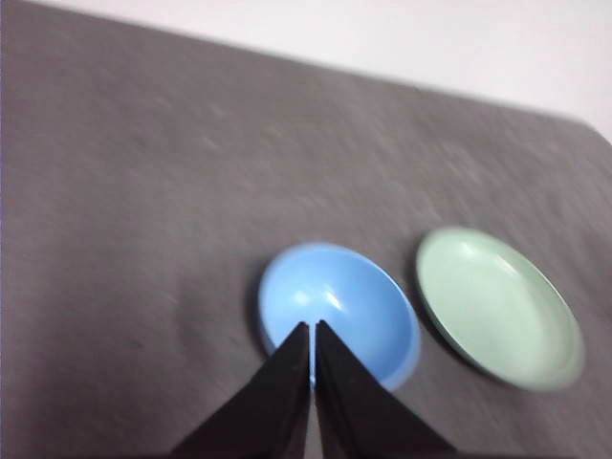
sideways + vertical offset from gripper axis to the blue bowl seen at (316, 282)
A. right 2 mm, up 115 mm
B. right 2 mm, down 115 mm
B
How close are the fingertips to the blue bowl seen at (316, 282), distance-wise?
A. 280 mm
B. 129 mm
A
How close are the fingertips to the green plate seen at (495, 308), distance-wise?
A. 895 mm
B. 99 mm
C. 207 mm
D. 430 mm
D
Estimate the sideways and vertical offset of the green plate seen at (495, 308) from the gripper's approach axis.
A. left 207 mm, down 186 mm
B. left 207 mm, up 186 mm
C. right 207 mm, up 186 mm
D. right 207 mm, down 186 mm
D
